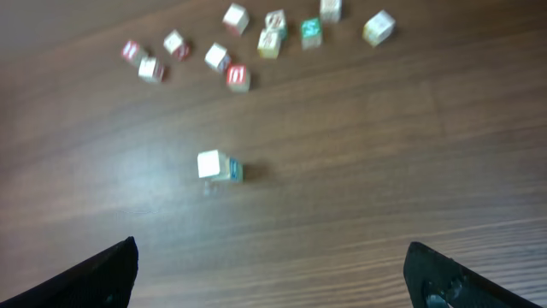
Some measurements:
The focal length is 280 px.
**After a vertical flip (top swapped with bottom), which half of the image would the small pale cube at pixel column 380, row 25 be in, right or left?**
Right

**If the small pale cube at pixel column 380, row 25 were nudged slightly to the left from the camera's view, would the small pale cube at pixel column 380, row 25 and the pale wooden cube at pixel column 217, row 58 end up closer together or further apart?**
Closer together

